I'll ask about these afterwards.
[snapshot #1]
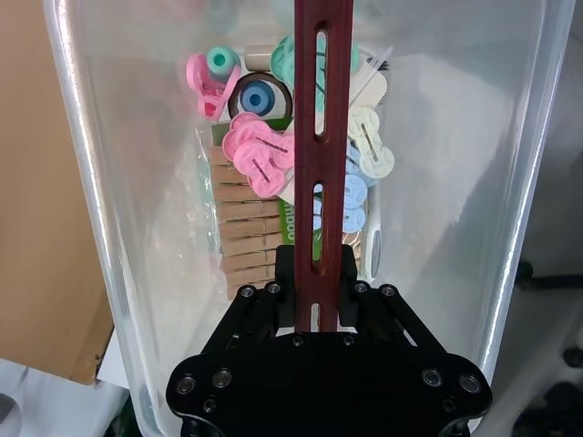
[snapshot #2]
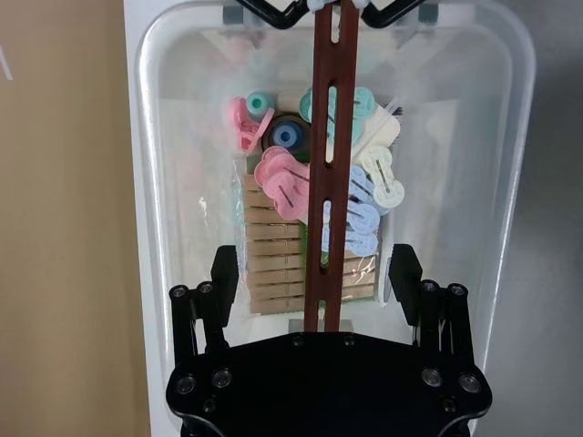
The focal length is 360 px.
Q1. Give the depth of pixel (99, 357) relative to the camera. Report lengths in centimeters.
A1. 45.2

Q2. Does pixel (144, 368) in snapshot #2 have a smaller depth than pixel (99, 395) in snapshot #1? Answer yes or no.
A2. yes

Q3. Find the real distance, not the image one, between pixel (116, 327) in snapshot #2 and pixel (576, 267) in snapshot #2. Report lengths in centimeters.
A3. 103.4

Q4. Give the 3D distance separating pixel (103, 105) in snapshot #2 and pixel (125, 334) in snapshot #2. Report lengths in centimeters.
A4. 27.3

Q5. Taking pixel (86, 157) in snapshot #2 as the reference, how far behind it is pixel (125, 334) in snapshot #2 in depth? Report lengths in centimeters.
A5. 5.9

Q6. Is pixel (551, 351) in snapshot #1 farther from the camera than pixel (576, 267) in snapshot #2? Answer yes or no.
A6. yes

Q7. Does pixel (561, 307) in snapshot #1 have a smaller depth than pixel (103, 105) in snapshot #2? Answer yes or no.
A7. no

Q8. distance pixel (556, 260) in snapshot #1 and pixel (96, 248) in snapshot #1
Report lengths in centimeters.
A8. 117.0

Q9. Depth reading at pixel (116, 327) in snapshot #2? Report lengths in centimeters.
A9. 44.1

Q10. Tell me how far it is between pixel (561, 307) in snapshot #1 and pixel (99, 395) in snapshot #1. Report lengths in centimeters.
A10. 129.5

